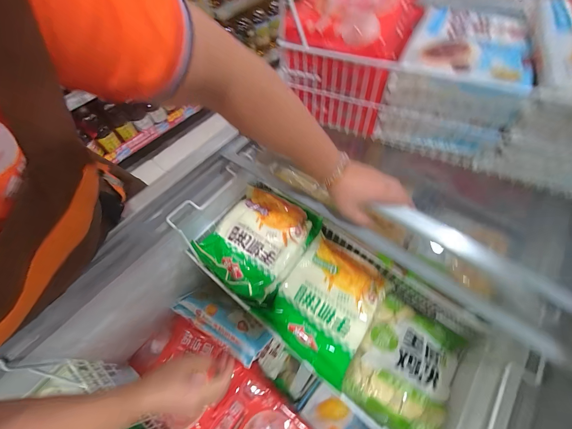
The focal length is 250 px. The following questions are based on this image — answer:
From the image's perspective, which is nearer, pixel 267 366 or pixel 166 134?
pixel 267 366

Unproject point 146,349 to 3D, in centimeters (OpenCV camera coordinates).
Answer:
(-37.9, 36.8, 67.4)

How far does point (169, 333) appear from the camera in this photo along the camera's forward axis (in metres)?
0.727

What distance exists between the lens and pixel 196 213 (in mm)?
593

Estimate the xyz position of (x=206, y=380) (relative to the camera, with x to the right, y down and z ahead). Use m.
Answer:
(-0.116, 0.242, 0.361)

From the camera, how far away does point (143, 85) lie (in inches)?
8.49

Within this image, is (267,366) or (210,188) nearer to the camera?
(210,188)

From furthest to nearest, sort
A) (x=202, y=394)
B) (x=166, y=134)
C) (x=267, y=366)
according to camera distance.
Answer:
1. (x=166, y=134)
2. (x=267, y=366)
3. (x=202, y=394)

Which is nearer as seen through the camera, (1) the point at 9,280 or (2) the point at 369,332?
(1) the point at 9,280

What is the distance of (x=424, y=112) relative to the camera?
17.40 inches

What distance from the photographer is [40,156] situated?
0.188 metres

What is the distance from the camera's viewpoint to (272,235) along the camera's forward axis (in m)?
0.603

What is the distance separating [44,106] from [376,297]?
1.958ft

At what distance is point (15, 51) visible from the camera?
5.85 inches

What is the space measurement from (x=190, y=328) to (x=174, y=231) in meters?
0.330

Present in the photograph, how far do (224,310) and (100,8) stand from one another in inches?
25.45

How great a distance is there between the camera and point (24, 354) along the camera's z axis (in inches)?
16.14

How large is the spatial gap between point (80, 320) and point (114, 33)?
0.511 meters

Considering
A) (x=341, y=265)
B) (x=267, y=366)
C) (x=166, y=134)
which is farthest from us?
(x=166, y=134)

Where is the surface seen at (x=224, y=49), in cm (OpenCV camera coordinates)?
(-6.5, -17.3, 26.1)

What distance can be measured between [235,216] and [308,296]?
0.266m

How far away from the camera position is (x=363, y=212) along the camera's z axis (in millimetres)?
407

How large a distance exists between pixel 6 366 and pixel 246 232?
17.88 inches
